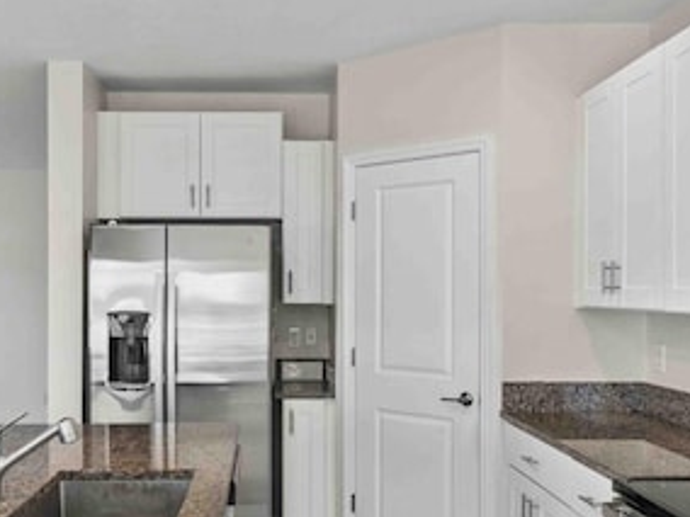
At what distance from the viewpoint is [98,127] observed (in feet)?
13.9

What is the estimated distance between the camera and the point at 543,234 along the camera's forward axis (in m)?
3.59

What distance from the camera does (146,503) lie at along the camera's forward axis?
2.23 meters

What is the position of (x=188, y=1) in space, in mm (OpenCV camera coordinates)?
(-607, -989, 3195)

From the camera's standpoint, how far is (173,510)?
88.1 inches

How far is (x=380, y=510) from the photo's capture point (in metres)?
3.91

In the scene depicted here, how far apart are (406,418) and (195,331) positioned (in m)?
1.07

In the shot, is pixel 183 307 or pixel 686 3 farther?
pixel 183 307

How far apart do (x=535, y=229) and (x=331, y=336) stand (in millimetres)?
1457

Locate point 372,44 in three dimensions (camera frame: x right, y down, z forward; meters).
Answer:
(0.12, -0.97, 3.86)

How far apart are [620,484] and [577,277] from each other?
4.72 feet

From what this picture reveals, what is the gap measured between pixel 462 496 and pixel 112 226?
203 centimetres

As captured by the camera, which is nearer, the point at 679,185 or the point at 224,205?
the point at 679,185

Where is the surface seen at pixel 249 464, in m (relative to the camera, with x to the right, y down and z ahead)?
(-0.47, 1.00, 4.02)

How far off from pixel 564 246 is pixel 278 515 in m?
1.92

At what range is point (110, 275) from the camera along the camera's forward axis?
392 cm

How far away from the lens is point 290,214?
435 cm

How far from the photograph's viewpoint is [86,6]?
126 inches

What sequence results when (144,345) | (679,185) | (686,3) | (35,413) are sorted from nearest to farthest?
(679,185)
(686,3)
(144,345)
(35,413)

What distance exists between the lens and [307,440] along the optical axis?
416 centimetres

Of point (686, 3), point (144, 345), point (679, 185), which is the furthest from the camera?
point (144, 345)

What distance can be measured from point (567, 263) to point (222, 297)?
1.57m
